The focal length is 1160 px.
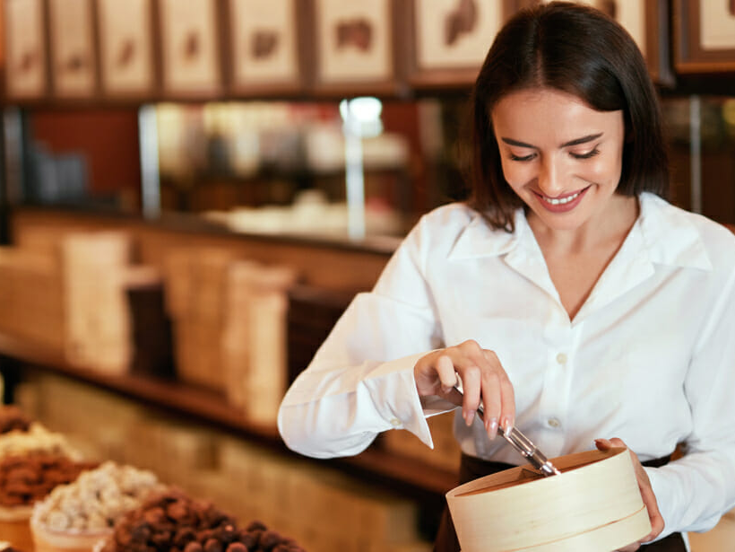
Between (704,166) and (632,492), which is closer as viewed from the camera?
(632,492)

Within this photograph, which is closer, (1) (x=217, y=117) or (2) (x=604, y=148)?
(2) (x=604, y=148)

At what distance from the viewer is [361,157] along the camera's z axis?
7.64m

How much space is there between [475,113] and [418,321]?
1.00 ft

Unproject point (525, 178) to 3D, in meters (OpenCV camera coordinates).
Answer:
(0.19, -0.12, 1.42)

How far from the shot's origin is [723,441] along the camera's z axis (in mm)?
1506

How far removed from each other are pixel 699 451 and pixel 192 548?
0.70 m

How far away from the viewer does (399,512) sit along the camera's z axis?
2.91m

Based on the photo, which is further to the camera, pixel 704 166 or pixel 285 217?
pixel 704 166

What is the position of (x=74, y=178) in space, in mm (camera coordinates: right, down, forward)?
(-1340, -447, 5290)

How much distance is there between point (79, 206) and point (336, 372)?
12.2 ft

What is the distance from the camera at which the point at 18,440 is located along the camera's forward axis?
2.48m

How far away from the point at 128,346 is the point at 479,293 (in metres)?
2.80

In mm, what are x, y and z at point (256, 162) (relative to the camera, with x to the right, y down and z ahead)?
(-742, -763, 7771)

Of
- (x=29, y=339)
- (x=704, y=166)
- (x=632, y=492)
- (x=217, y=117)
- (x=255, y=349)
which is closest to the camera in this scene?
(x=632, y=492)

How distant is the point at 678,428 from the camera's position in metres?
1.54

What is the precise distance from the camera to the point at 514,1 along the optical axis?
2.71 meters

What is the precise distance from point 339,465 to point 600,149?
1.82 meters

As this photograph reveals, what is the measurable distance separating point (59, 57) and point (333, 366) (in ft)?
11.4

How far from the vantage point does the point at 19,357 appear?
4484 mm

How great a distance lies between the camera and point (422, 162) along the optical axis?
7.86m

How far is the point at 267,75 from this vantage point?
3547 mm

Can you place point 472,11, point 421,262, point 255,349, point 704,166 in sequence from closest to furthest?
point 421,262 < point 472,11 < point 255,349 < point 704,166
